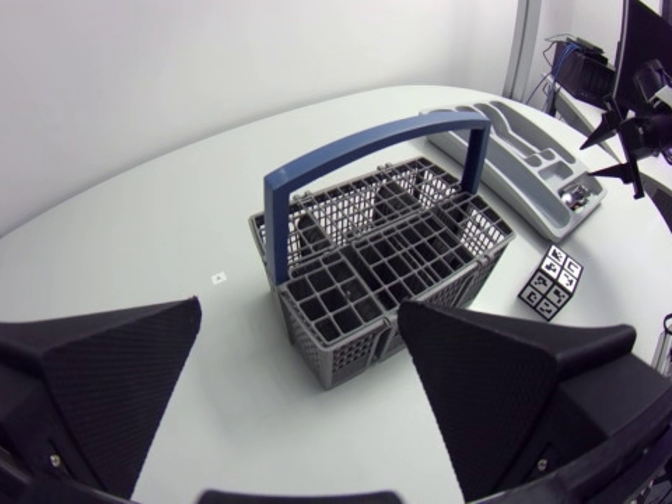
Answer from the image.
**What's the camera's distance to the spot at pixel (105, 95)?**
0.424 m or so.

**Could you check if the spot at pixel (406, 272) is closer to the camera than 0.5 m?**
Yes.

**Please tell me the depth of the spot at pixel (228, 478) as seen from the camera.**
It's 0.232 m away.

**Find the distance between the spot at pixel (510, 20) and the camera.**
0.906 m from the camera.

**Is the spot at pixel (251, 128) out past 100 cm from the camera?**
No.

